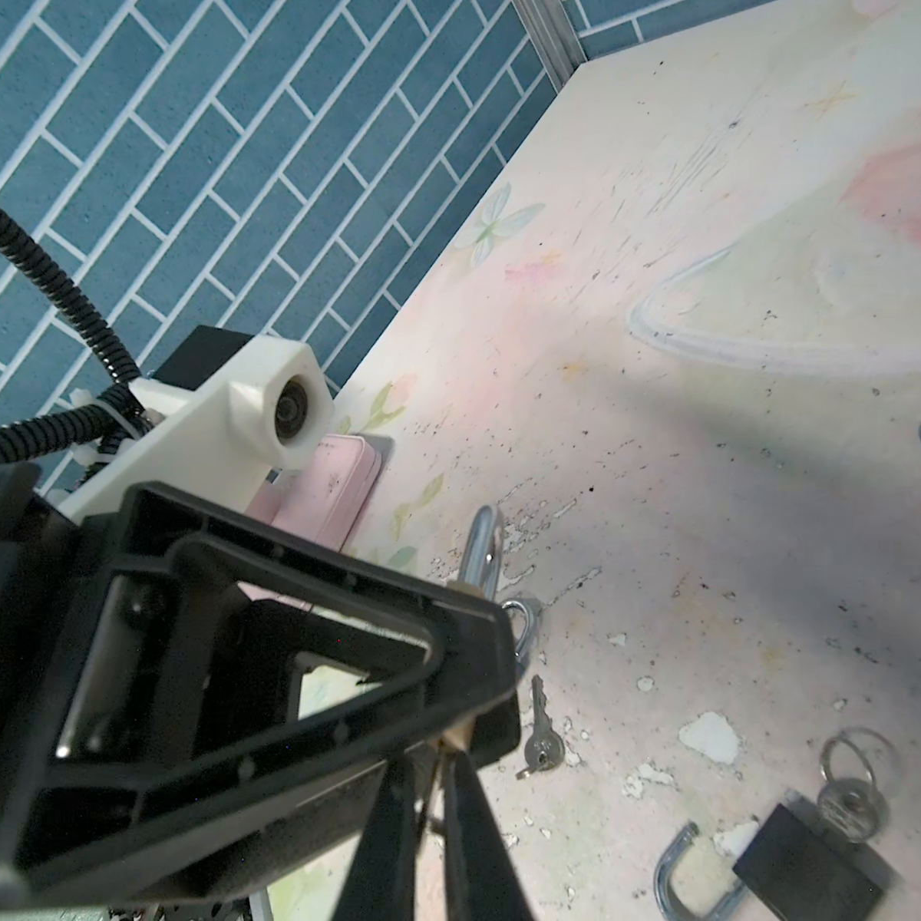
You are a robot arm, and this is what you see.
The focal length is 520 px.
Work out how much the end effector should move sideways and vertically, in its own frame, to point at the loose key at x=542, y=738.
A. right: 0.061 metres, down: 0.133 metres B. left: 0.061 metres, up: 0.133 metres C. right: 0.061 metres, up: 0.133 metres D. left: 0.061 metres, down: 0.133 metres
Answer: A
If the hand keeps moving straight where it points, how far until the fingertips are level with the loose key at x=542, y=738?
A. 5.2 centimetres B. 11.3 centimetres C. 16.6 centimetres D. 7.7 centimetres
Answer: B
